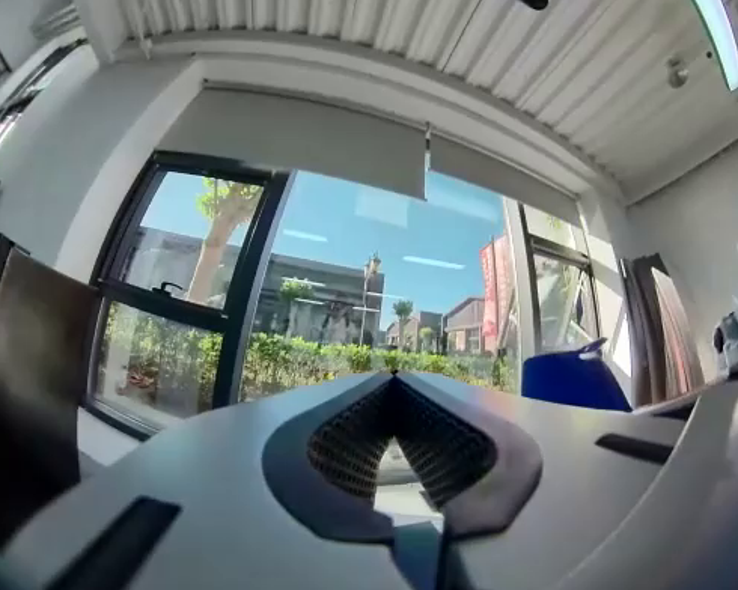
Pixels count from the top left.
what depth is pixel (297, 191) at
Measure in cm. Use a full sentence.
From the viewpoint of this photo, pixel (297, 191) is 135.3 cm away.
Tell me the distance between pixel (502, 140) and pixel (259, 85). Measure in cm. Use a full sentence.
distance from pixel (502, 140) to pixel (259, 85) is roughly 191.7 cm
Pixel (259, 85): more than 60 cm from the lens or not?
yes
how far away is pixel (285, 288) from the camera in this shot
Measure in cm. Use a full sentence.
The camera sees pixel (285, 288) at a depth of 121.7 cm.
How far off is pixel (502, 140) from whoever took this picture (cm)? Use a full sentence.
Along the camera's viewing axis, pixel (502, 140) is 135.2 cm out.
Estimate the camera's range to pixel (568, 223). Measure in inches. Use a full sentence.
The range from the camera to pixel (568, 223) is 61.4 in.
